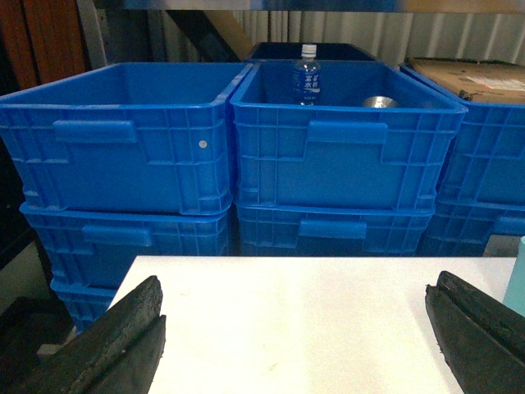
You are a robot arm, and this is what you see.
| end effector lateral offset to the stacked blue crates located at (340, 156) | Right 4 in |
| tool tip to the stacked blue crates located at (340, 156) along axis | 14 in |
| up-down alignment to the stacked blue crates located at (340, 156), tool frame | Down 4 in |
